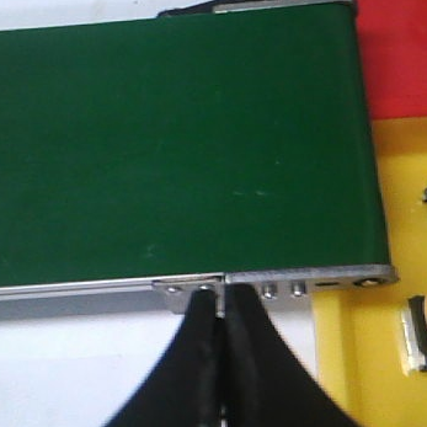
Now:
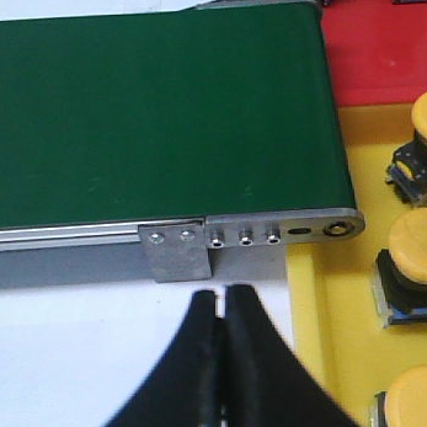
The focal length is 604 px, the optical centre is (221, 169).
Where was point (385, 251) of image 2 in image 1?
[420, 300]
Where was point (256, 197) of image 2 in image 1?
[281, 250]
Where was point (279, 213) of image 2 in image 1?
[306, 270]
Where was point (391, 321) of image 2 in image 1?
[423, 368]
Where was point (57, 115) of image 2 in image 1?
[64, 147]
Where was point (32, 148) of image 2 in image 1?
[39, 188]
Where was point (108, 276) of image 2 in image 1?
[127, 305]
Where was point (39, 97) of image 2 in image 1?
[45, 126]
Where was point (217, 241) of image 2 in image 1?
hidden
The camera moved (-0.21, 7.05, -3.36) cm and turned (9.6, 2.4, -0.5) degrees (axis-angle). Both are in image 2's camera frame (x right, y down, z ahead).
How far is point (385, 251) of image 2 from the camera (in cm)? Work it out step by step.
Same point in image 1: (420, 300)
Lens distortion: small
Without the rotation = (420, 300) rotated by (-9.6, -2.4, 0.5) degrees = (400, 410)
Parallax in y = 410 − 251 = 159 px
Pixels from centre = 410 − 169 = 241 px
Depth = (focal length × move down − pixels from centre × move ahead) ÷ parallax = (604 × 7.05 − 241 × (-3.36)) ÷ 159 = (4258.2 − (-809.76)) ÷ 159 = 5067.96 ÷ 159 = 31.9 cm
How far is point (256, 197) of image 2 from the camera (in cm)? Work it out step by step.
Same point in image 1: (281, 250)
Lens distortion: small
Without the rotation = (281, 250) rotated by (-9.6, -2.4, 0.5) degrees = (256, 356)
Parallax in y = 356 − 197 = 159 px
Pixels from centre = 356 − 169 = 187 px
Depth = (focal length × move down − pixels from centre × move ahead) ÷ parallax = (604 × 7.05 − 187 × (-3.36)) ÷ 159 = (4258.2 − (-628.32)) ÷ 159 = 4886.52 ÷ 159 = 30.7 cm
